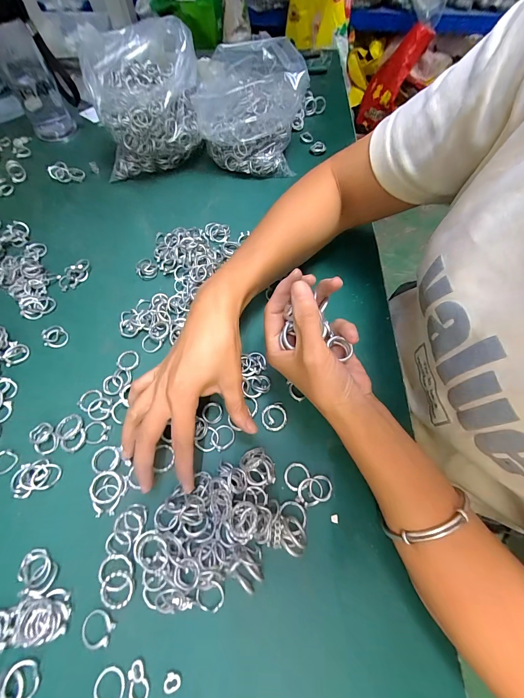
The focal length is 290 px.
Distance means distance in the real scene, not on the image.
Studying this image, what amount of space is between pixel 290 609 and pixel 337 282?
0.825ft

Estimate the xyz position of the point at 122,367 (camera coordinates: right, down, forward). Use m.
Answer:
(-0.144, 0.019, 0.304)

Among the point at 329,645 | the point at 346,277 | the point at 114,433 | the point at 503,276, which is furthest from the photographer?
the point at 346,277

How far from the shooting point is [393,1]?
4.324 feet

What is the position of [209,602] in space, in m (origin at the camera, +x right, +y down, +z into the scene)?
(-0.040, 0.191, 0.220)

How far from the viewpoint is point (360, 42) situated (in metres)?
1.351

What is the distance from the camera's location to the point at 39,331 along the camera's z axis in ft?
1.069

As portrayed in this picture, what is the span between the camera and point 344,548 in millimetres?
238

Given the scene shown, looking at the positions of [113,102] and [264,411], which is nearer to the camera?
[264,411]

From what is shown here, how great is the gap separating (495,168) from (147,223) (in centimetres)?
38.3

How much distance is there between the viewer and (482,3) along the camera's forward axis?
128.9 centimetres

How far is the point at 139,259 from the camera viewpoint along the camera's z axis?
14.72 inches

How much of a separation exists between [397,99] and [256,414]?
69.46 inches

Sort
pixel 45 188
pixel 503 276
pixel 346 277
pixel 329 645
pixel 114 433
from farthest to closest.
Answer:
pixel 45 188 → pixel 346 277 → pixel 114 433 → pixel 329 645 → pixel 503 276

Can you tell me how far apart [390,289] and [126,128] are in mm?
1219

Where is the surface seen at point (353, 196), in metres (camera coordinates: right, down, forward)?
(0.094, -0.156, 0.301)

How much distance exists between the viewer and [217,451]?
269mm

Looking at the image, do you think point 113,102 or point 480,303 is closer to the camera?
point 480,303

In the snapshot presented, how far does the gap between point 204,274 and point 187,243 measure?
47 mm

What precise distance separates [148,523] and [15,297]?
296 millimetres

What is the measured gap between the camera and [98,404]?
28.6 centimetres

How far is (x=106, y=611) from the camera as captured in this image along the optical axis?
21.7 cm
